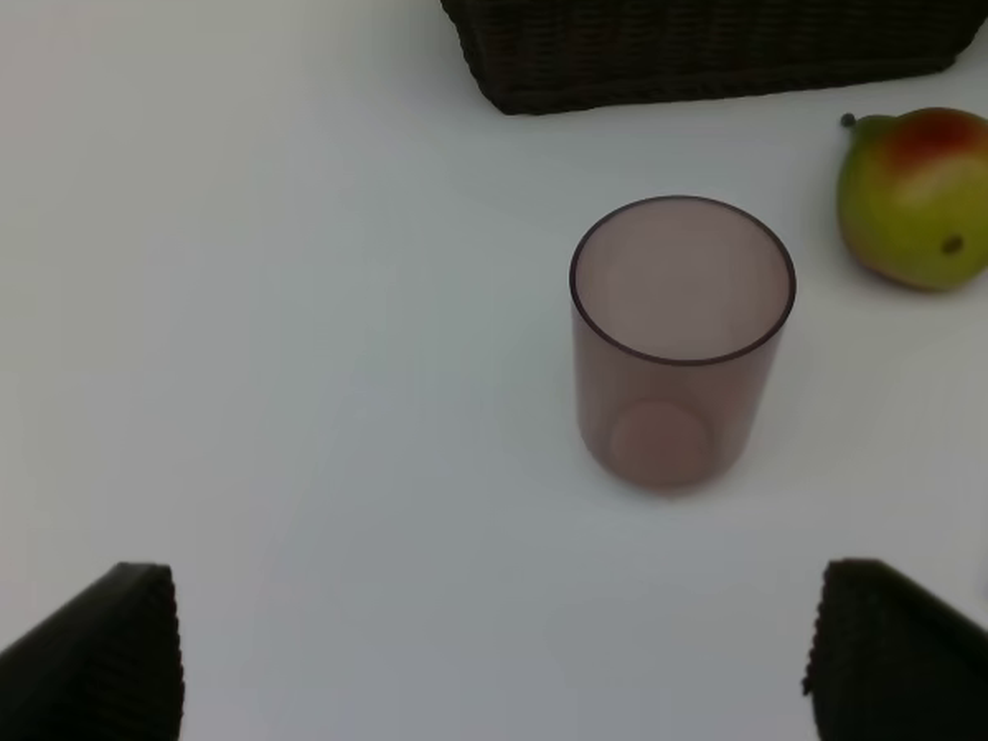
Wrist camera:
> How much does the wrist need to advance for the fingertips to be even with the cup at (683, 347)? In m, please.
0.211 m
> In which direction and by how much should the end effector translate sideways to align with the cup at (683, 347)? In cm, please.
Right: 7.1 cm
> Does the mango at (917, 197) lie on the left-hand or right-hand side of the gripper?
Right
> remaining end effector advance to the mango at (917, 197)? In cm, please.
24.4 cm
